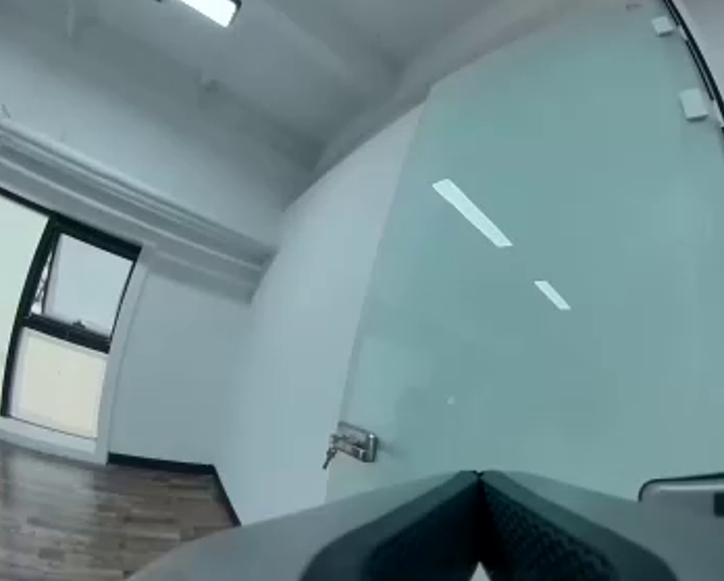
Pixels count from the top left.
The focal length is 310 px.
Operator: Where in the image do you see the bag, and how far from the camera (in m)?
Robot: I don't see the bag anywhere in the frame.
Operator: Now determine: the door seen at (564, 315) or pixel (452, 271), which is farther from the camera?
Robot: Pixel (452, 271)
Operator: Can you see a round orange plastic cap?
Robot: No
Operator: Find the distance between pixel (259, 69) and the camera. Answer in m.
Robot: 2.49 m
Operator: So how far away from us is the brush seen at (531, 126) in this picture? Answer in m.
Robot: I don't see the brush anywhere in the frame.
